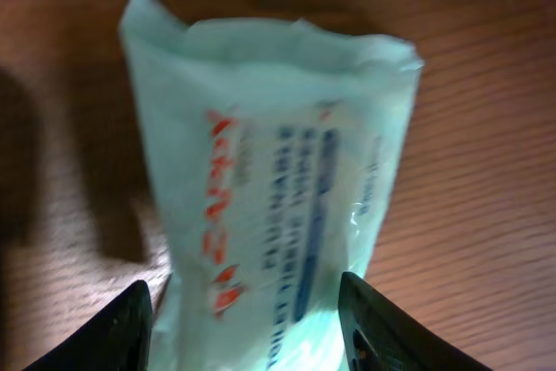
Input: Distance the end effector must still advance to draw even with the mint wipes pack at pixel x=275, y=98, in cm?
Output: 1.6 centimetres
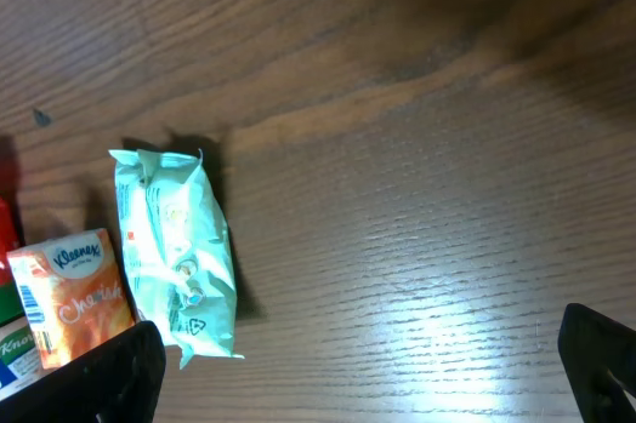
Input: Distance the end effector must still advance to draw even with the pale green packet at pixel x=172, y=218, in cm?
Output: 11.6 centimetres
